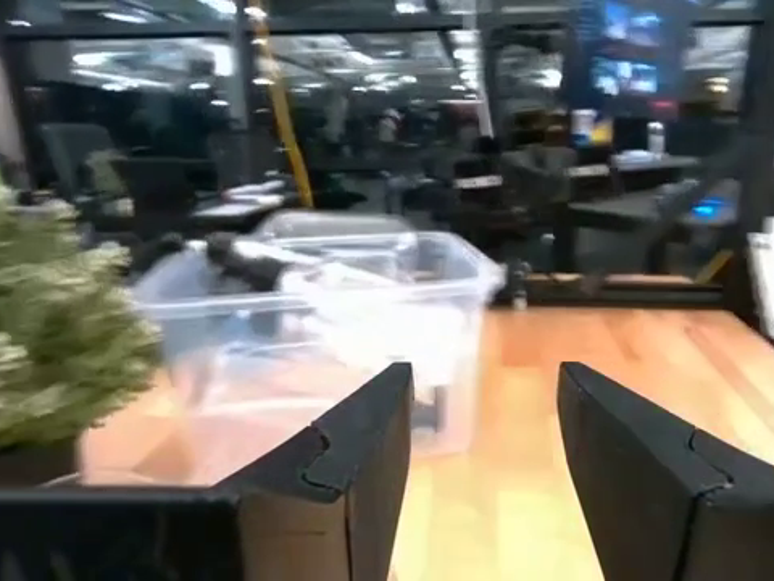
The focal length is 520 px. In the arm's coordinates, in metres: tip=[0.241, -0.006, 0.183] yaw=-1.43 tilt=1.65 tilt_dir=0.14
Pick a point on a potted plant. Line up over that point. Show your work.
Potted plant: at (41, 352)
Going straight down, the gripper lands: below the picture
Gap right in the picture ≈ -0.232 m
Gap up in the picture ≈ 0.168 m
Picture right, in the arm's axes = (cos(yaw), sin(yaw)) = (cos(-1.43), sin(-1.43)) = (0.140, -0.990)
Picture up, in the arm's axes = (-sin(yaw), cos(yaw)) = (0.990, 0.140)
Move = gap right × picture right + gap up × picture up = -0.232 × (0.140, -0.990) + 0.168 × (0.990, 0.140) = (0.134, 0.253) m
Target = tip + move = (0.241, -0.006) + (0.134, 0.253) = (0.375, 0.247) m
Distance to move = √(0.134² + 0.253²) = 0.286 m
Lined up before the move (within 0.02 m)? 0.286 ≥ 0.02, so no
